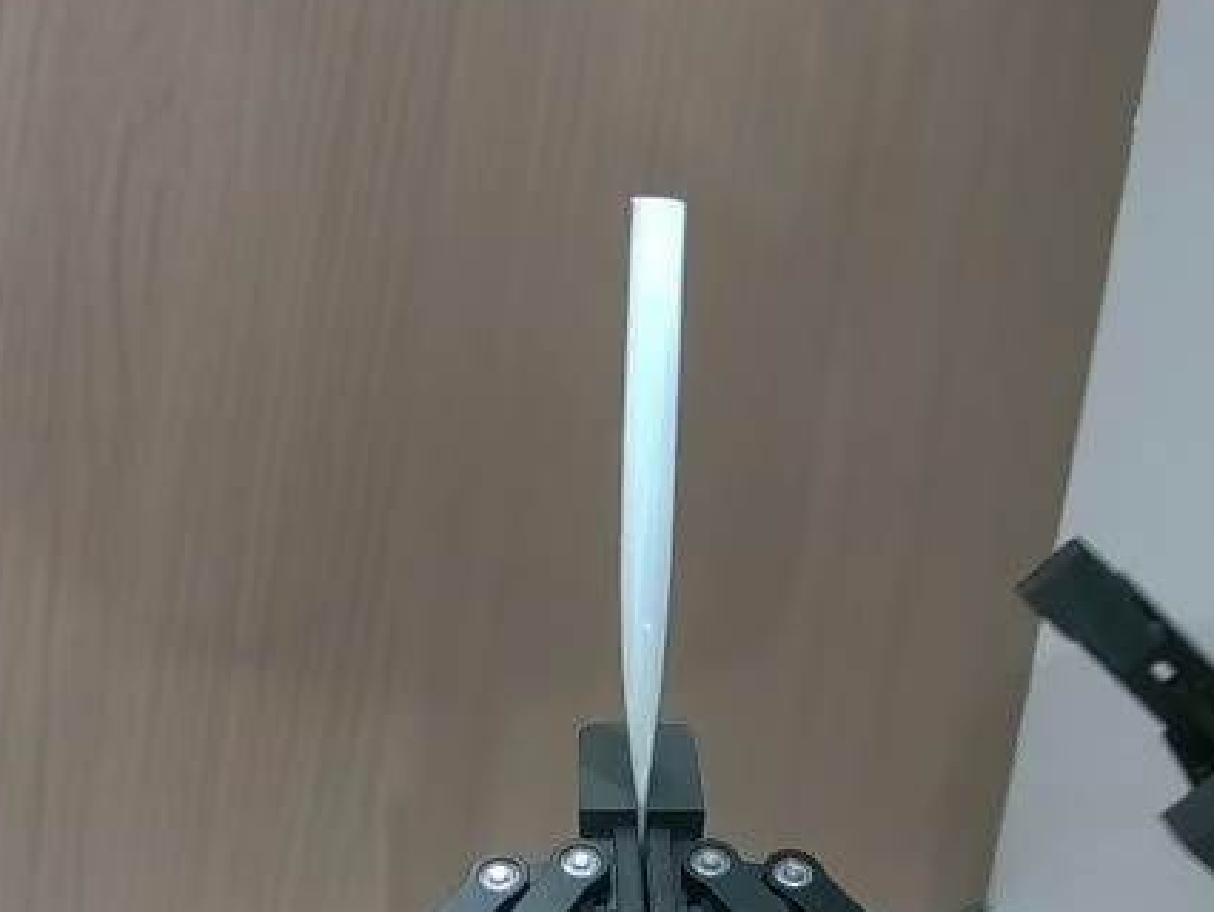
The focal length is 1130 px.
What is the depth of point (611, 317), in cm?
44.8
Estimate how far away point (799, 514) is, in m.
0.560
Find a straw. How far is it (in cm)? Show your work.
Pixel: (654, 497)
Endpoints: (636, 802), (659, 198)
Span in the image = √((659 - 636)² + (802 - 198)²) = 604 px
True span ≈ 8.6 cm
Depth = focal length · true span / span in the image = 1130 · 8.6 / 604 = 16.1 cm
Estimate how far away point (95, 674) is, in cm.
33.0
